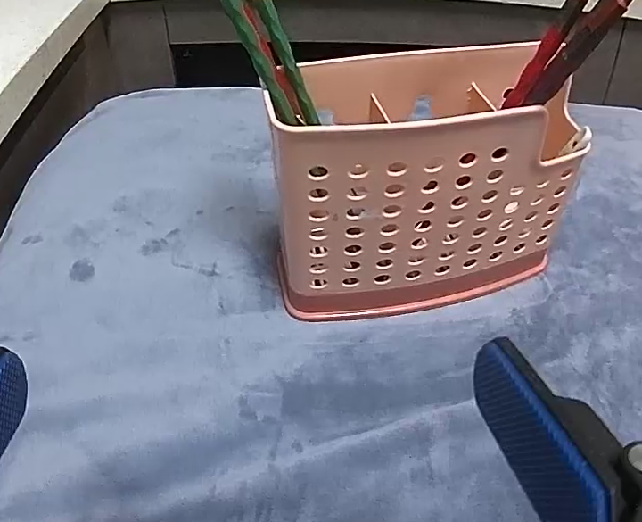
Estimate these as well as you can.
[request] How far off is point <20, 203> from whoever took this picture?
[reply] roughly 439 millimetres
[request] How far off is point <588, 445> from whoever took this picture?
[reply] roughly 77 millimetres
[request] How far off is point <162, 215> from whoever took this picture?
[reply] roughly 404 millimetres
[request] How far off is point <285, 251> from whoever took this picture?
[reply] roughly 317 millimetres
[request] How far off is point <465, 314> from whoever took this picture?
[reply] roughly 345 millimetres
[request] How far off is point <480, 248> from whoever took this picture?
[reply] roughly 327 millimetres
